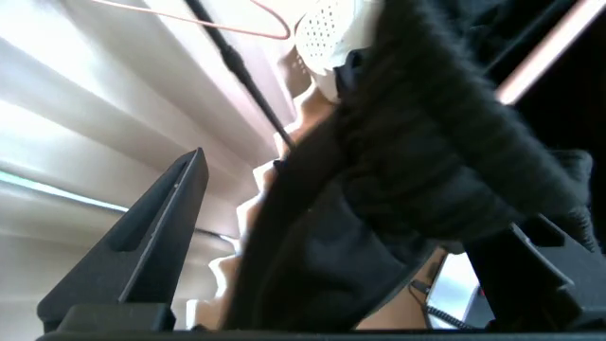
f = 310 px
Figure out the depth difference between pixel (219, 259) and the closer pixel (189, 62) 53.3 centimeters
distance camera pixel (102, 163) 73.1 centimeters
How far would I have to move to get from pixel (224, 199) to pixel (151, 56) in a straight line? 67.5 centimeters
Does pixel (201, 13) appear closer to the camera than pixel (224, 199) in this picture? yes
